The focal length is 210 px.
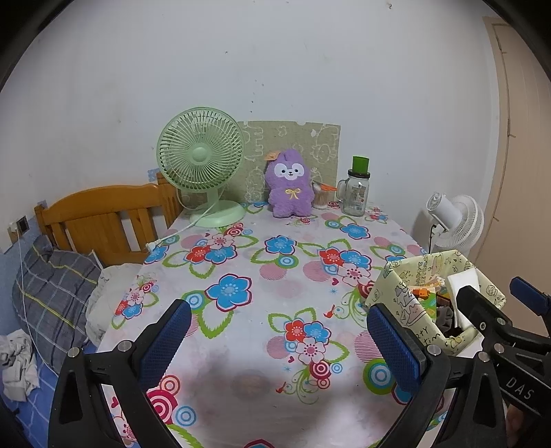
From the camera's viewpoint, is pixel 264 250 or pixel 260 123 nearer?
pixel 264 250

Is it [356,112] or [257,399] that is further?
[356,112]

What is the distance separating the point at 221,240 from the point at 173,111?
0.48 m

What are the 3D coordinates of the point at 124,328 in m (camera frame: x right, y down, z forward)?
(-0.258, 0.147, 0.266)

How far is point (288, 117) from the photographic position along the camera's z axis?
0.61m

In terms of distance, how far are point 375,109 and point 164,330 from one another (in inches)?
33.31

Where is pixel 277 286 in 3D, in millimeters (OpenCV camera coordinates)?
(0, 83, 380)

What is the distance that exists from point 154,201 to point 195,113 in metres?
0.40

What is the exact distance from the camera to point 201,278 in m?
0.39

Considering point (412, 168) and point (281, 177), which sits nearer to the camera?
point (281, 177)

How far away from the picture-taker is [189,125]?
405 millimetres

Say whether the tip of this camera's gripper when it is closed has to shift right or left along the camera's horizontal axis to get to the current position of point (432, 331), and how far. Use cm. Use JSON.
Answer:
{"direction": "right", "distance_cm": 16.9}

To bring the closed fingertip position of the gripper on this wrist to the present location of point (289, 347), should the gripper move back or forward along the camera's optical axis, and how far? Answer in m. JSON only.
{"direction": "forward", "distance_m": 0.141}

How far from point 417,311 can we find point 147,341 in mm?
258

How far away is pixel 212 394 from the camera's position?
20.2cm

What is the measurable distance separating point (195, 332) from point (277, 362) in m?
0.13

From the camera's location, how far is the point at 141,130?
1.833ft

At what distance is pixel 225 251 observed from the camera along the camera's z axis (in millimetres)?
479

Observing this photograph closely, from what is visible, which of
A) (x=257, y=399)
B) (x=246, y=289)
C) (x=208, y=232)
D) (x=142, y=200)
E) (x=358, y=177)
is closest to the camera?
(x=257, y=399)

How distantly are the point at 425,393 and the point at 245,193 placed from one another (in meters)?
0.74

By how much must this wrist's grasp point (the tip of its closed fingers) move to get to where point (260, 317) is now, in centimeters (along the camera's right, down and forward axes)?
(-2.7, 8.6, 18.8)

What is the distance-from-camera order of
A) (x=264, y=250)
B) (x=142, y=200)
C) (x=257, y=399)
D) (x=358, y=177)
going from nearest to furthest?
(x=257, y=399)
(x=264, y=250)
(x=358, y=177)
(x=142, y=200)

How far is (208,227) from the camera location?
22.73 inches

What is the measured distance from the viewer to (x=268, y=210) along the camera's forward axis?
685 millimetres

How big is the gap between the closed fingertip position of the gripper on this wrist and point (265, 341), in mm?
186

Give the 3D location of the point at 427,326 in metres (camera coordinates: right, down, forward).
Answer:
(0.168, 0.096, 0.179)

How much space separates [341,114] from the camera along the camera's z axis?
616mm
